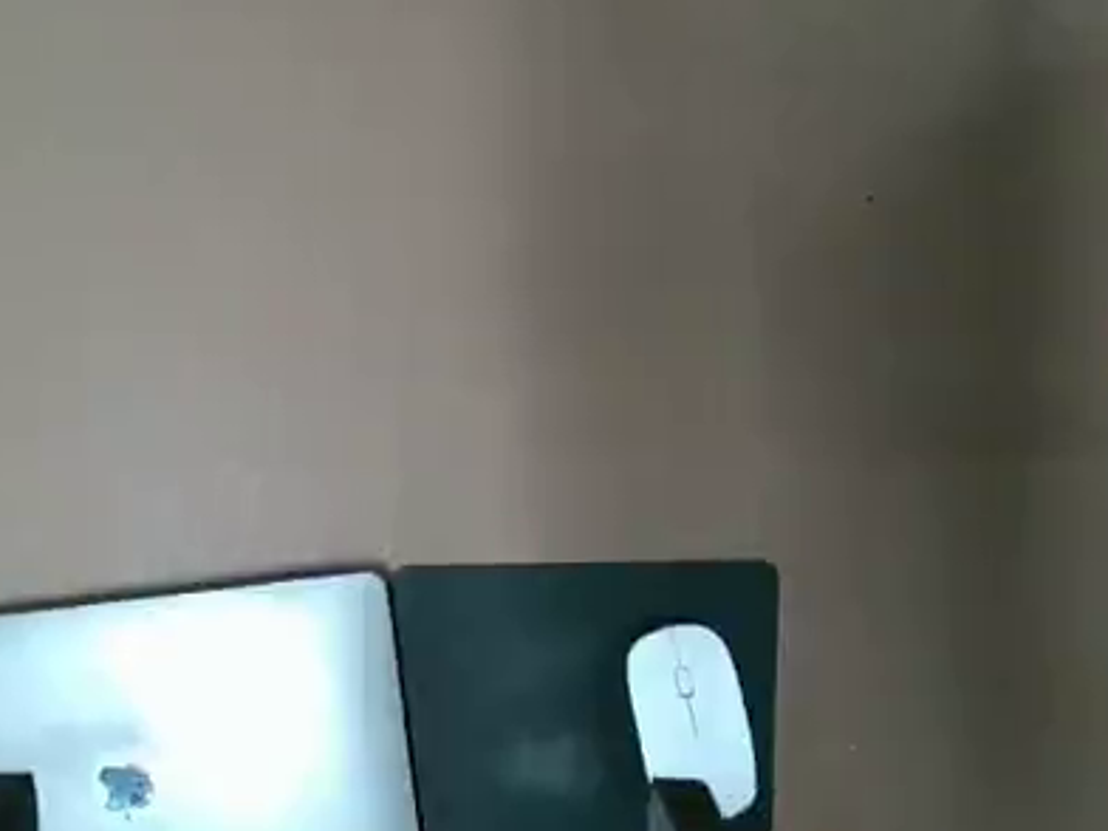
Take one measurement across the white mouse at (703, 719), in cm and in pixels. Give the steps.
Real span ≈ 5.8 cm
Edges: (640, 733), (748, 710)
Span in pixels = √((748 − 640)² + (733 − 710)²) = 110 px
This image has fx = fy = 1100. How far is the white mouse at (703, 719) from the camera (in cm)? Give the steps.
Depth = focal length × real span / span in pixels = 1100 × 5.8 / 110 = 58.0 cm
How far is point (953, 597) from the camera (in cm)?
58.9
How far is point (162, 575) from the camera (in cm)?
59.1
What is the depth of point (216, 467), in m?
0.583
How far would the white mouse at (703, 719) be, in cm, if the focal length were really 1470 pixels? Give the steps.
Depth = focal length × real span / span in pixels = 1470 × 5.8 / 110 = 77.5 cm
